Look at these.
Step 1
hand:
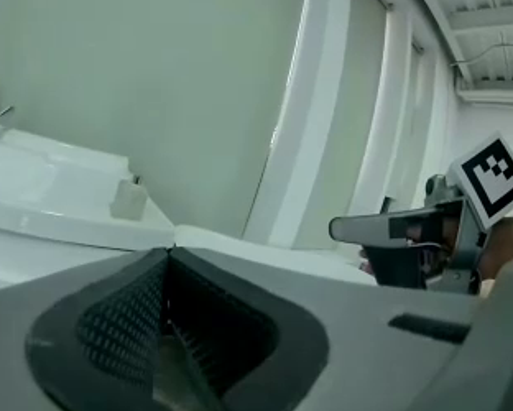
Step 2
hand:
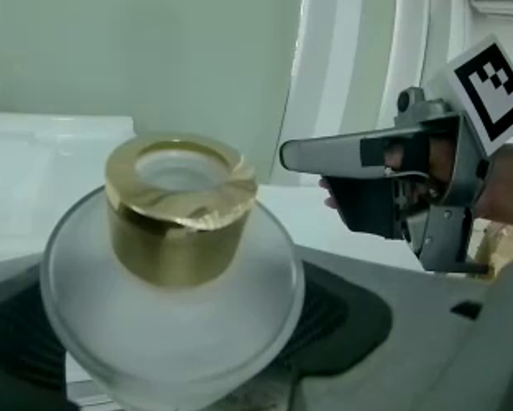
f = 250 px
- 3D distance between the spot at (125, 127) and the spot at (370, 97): 168 centimetres
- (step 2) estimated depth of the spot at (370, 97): 168 centimetres
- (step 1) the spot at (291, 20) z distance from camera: 125 centimetres
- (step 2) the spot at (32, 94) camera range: 49 centimetres
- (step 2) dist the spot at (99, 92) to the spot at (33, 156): 35 centimetres
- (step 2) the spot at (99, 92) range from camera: 64 centimetres
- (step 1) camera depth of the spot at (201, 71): 100 centimetres
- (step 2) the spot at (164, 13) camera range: 63 centimetres
